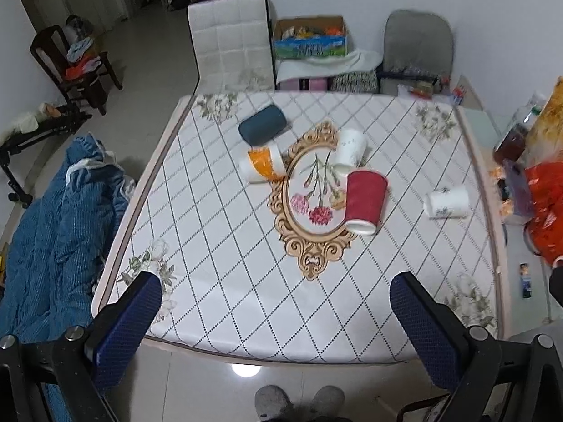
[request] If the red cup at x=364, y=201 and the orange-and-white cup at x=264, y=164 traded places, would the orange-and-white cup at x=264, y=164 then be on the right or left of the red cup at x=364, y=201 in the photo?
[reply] right
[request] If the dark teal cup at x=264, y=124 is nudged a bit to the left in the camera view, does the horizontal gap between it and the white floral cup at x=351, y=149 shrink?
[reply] no
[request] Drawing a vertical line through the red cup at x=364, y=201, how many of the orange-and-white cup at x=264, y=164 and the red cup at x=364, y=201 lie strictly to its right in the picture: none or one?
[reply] none
